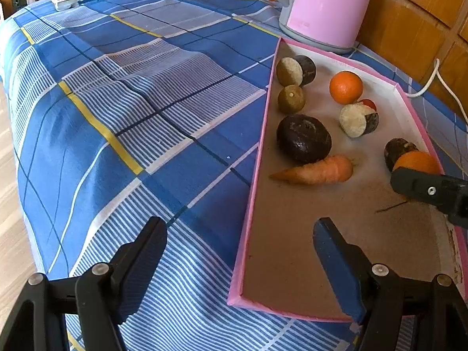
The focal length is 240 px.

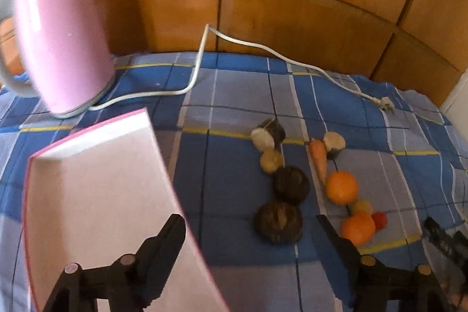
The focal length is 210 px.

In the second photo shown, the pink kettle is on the left.
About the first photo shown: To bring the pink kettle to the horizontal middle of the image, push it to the left.
